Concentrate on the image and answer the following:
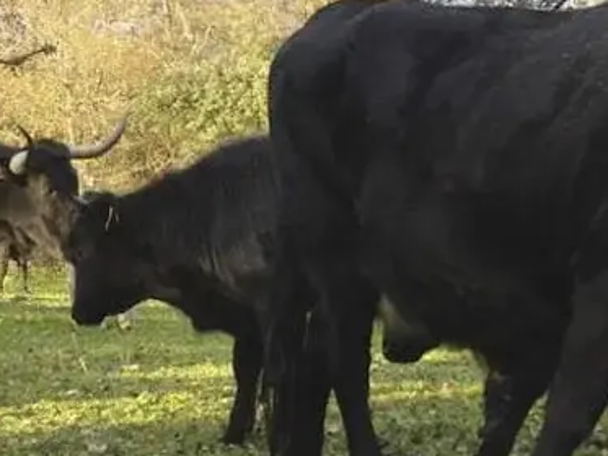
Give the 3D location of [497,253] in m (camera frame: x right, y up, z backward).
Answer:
(0.61, -0.08, -4.93)

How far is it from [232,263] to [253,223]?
23cm

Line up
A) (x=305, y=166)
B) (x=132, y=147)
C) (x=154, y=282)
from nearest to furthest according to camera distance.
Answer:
(x=305, y=166), (x=132, y=147), (x=154, y=282)

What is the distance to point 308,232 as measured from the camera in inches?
223

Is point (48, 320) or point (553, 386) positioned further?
point (48, 320)

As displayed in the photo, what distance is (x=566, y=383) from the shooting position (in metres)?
4.54

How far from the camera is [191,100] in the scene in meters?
6.19

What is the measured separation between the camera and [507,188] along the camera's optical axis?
4.86 m

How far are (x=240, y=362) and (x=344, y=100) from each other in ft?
7.54

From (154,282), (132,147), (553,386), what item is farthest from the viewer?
(154,282)

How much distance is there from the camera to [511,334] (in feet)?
16.8

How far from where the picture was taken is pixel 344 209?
219 inches

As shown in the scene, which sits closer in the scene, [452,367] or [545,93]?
[545,93]

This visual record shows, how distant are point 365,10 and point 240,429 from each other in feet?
7.75

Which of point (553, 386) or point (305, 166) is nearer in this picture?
point (553, 386)

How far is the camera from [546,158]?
187 inches

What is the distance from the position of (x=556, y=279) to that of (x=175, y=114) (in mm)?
2118

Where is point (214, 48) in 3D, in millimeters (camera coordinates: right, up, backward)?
(-321, 646, -5638)

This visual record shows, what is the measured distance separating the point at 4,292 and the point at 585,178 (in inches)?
214

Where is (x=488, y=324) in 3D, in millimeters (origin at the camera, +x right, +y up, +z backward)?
(605, -318, -5145)

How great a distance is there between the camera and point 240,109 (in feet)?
20.2

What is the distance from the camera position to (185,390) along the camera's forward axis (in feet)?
27.1

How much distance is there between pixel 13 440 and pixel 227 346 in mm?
4339
